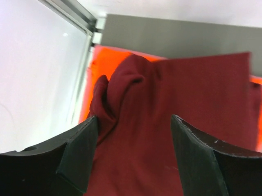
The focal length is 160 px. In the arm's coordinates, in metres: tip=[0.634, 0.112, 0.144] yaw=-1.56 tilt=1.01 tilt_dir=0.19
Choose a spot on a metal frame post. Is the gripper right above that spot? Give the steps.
Metal frame post: pixel (69, 10)
Where the gripper would land: (145, 118)
Gap right in the picture ≈ -0.135 m
Gap up in the picture ≈ 0.185 m
Picture right, in the arm's axes = (cos(yaw), sin(yaw)) = (cos(-1.56), sin(-1.56)) = (0.011, -1.000)
Picture up, in the arm's axes = (-sin(yaw), cos(yaw)) = (1.000, 0.011)
Move = gap right * picture right + gap up * picture up = -0.135 * (0.011, -1.000) + 0.185 * (1.000, 0.011) = (0.184, 0.137) m
Goal = tip + move = (0.634, 0.112) + (0.184, 0.137) = (0.818, 0.249) m
Distance to move = sqrt(0.184^2 + 0.137^2) = 0.229 m
Lined up (within 0.02 m)? 0.229 >= 0.02, so no
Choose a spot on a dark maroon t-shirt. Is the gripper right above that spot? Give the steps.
Dark maroon t-shirt: pixel (184, 102)
Where the gripper would land: (145, 118)
Gap right in the picture ≈ 0.046 m
Gap up in the picture ≈ 0.019 m
Picture right, in the arm's axes = (cos(yaw), sin(yaw)) = (cos(-1.56), sin(-1.56)) = (0.011, -1.000)
Picture up, in the arm's axes = (-sin(yaw), cos(yaw)) = (1.000, 0.011)
Move = gap right * picture right + gap up * picture up = 0.046 * (0.011, -1.000) + 0.019 * (1.000, 0.011) = (0.020, -0.046) m
Goal = tip + move = (0.634, 0.112) + (0.020, -0.046) = (0.654, 0.066) m
Distance to move = sqrt(0.020^2 + (-0.046)^2) = 0.050 m
Lined up (within 0.02 m)? 0.050 >= 0.02, so no
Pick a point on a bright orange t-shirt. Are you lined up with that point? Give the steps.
Bright orange t-shirt: pixel (110, 61)
Where the gripper would land: (145, 118)
Gap right in the picture ≈ -0.058 m
Gap up in the picture ≈ 0.087 m
Picture right, in the arm's axes = (cos(yaw), sin(yaw)) = (cos(-1.56), sin(-1.56)) = (0.011, -1.000)
Picture up, in the arm's axes = (-sin(yaw), cos(yaw)) = (1.000, 0.011)
Move = gap right * picture right + gap up * picture up = -0.058 * (0.011, -1.000) + 0.087 * (1.000, 0.011) = (0.086, 0.059) m
Goal = tip + move = (0.634, 0.112) + (0.086, 0.059) = (0.720, 0.171) m
Distance to move = sqrt(0.086^2 + 0.059^2) = 0.104 m
Lined up (within 0.02 m)? 0.104 >= 0.02, so no
